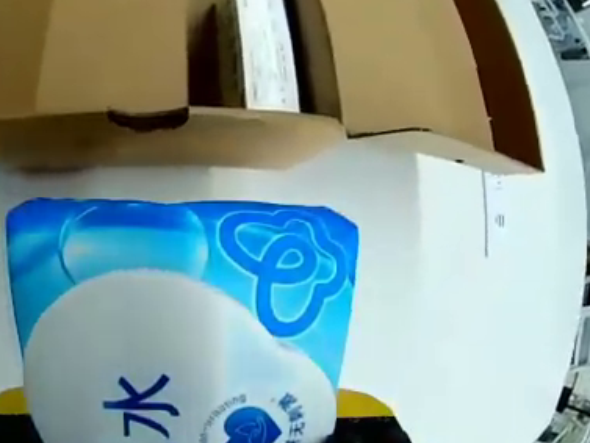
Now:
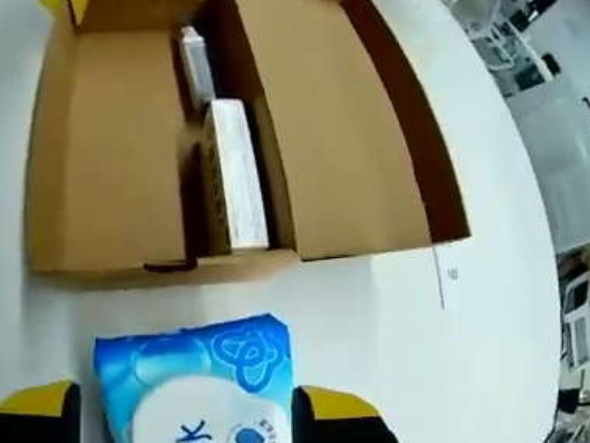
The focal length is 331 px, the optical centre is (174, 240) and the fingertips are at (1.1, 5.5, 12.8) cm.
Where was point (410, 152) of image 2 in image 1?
[475, 58]
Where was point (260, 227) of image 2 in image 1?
[289, 89]
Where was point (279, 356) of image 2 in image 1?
[338, 275]
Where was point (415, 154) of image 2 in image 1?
[481, 60]
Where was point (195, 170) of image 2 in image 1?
[209, 35]
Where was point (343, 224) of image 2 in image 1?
[402, 105]
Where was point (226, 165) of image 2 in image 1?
[244, 12]
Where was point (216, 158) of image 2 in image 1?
[233, 6]
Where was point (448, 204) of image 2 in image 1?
[519, 124]
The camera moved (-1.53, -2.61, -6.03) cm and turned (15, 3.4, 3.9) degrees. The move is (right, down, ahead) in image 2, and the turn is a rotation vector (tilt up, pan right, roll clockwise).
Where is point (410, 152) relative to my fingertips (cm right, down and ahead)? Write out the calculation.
Match in image 1: (475, 58)
Lens distortion: too large to triangulate
Depth ≈ 23.0 cm
Right of the camera ≈ 20.9 cm
Down from the camera ≈ -7.8 cm
Offset = (right, down, depth) - fingertips = (20.9, -7.8, 23.0) - (1.1, 5.5, 12.8) = (19.8, -13.3, 10.2) cm
Is that point where the fingertips would close? no
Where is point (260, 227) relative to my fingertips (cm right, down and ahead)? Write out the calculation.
Match in image 1: (289, 89)
Lens distortion: too large to triangulate
Depth ≈ 21.1 cm
Right of the camera = (x - centre x) × depth / focal length = (260 - 174) × 21.1 / 331 = 5.5 cm
Down from the camera = (y - centre y) × depth / focal length = (227 - 240) × 21.1 / 331 = -0.8 cm
Offset = (right, down, depth) - fingertips = (5.5, -0.8, 21.1) - (1.1, 5.5, 12.8) = (4.4, -6.3, 8.3) cm
Is that point where the fingertips would close? no
